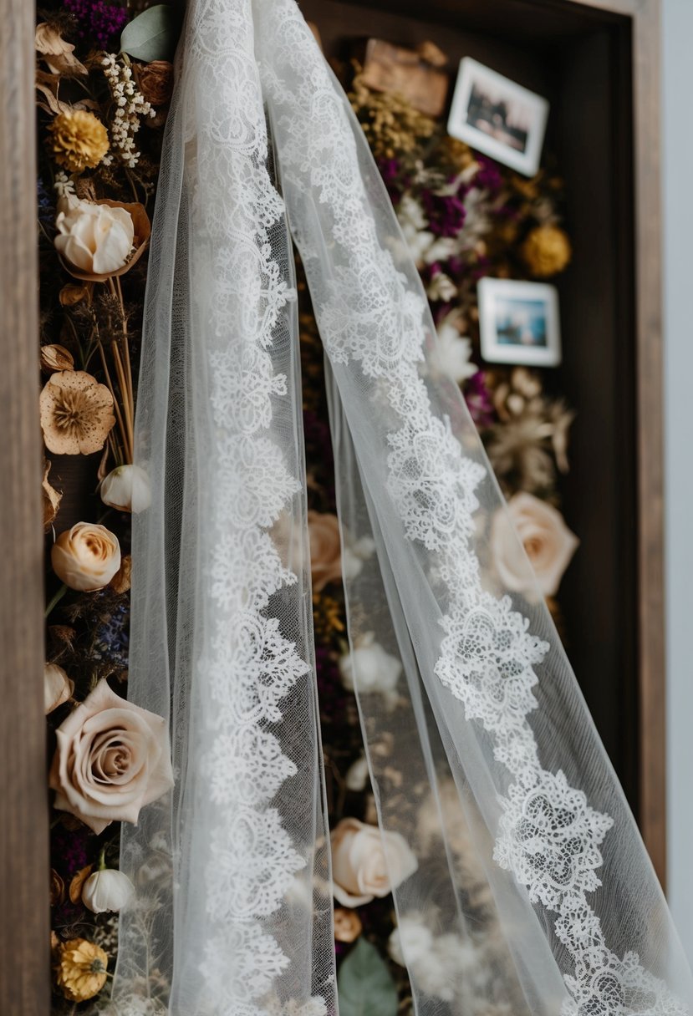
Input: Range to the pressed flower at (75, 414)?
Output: Somewhere near 79.7 centimetres.
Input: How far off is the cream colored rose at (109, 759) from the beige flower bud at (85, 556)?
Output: I'd say 11.1 centimetres.
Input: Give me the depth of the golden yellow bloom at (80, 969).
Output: Estimated at 77.1 centimetres.
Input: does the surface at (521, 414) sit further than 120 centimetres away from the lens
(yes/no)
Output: no
